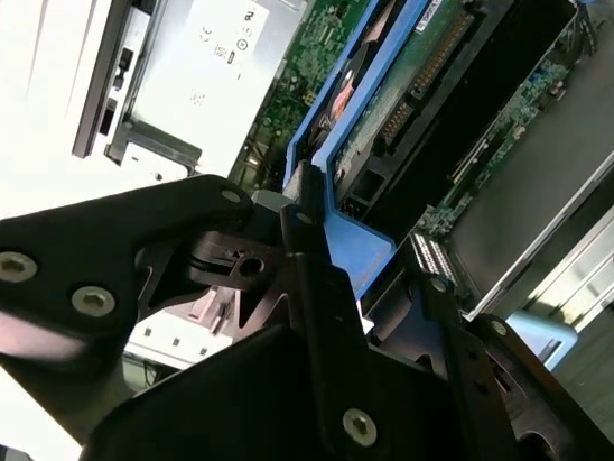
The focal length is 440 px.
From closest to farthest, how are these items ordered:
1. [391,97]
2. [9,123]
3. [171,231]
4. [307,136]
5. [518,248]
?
[171,231] → [391,97] → [307,136] → [9,123] → [518,248]

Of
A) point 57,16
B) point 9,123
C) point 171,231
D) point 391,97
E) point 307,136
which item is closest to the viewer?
point 171,231

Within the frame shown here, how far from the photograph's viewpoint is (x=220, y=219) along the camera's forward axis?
0.330 feet

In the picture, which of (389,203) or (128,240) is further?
(389,203)

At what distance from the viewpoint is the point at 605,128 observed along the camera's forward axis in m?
0.337

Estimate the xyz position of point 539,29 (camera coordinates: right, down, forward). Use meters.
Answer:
(0.060, -0.052, 0.114)

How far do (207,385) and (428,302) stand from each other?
2.69 inches

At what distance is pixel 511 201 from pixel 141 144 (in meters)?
0.327

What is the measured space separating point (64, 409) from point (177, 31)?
264 mm

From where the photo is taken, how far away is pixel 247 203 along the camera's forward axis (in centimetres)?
10.9

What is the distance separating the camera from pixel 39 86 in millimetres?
282

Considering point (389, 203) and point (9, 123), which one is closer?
point (389, 203)

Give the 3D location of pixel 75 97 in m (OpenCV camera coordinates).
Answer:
(-0.147, -0.084, 0.284)

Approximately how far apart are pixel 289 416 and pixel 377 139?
0.089 m

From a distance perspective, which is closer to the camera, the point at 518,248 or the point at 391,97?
the point at 391,97

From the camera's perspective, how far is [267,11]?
27.3 centimetres

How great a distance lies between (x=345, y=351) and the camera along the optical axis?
77mm

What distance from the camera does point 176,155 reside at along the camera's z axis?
12.14 inches

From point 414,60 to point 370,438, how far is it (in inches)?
4.09

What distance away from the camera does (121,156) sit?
0.306m

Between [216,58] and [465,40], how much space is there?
0.203 meters

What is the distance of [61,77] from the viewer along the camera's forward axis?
0.279 metres

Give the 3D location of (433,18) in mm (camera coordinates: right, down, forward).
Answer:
(36, -60, 126)
